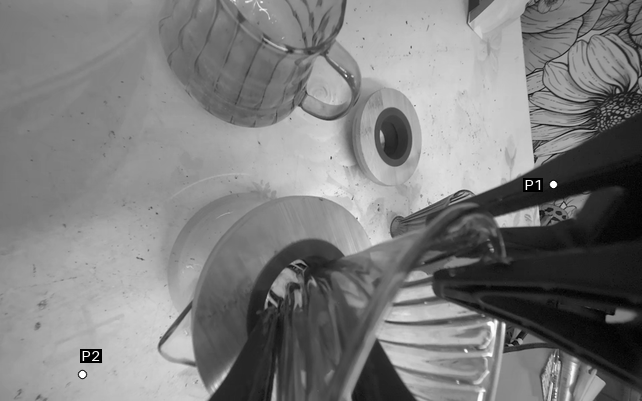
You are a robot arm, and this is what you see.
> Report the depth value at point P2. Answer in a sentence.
It's roughly 0.145 m from the lens.
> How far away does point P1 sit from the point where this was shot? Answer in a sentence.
It's 0.079 m away.
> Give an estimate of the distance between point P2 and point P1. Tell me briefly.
Roughly 0.266 m.
